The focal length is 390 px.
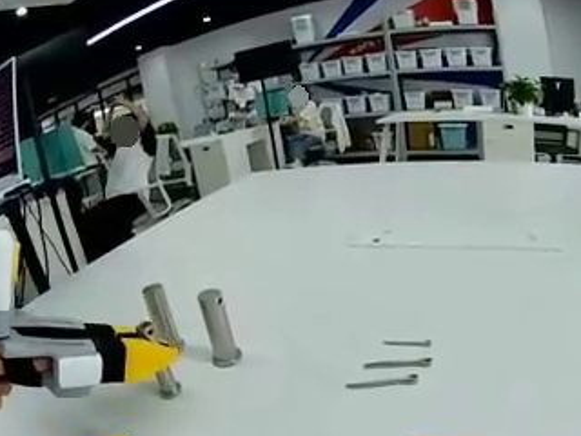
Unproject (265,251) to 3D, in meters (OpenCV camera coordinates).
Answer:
(-0.034, 0.047, 0.538)

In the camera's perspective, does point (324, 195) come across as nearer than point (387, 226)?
No

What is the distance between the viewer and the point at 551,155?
3166 millimetres

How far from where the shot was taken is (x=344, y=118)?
4.989 meters

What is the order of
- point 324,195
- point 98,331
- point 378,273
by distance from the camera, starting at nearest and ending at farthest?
1. point 98,331
2. point 378,273
3. point 324,195

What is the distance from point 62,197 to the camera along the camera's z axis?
1.959 meters

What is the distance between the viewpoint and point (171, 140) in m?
3.559

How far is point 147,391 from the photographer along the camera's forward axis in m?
0.274

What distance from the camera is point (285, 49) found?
3748 mm

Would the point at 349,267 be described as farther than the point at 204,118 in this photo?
No

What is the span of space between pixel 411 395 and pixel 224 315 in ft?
0.506

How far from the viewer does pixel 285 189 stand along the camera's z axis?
911 millimetres

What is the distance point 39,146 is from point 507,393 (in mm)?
1927

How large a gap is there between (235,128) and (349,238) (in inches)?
172.73

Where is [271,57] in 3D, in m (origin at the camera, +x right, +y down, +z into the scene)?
(-0.162, -1.686, 3.775)

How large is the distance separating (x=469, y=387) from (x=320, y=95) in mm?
5566

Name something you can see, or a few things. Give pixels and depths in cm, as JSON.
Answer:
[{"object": "cotter pins", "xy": [396, 364], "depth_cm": 27.0}]

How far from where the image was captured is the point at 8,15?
2.751 m
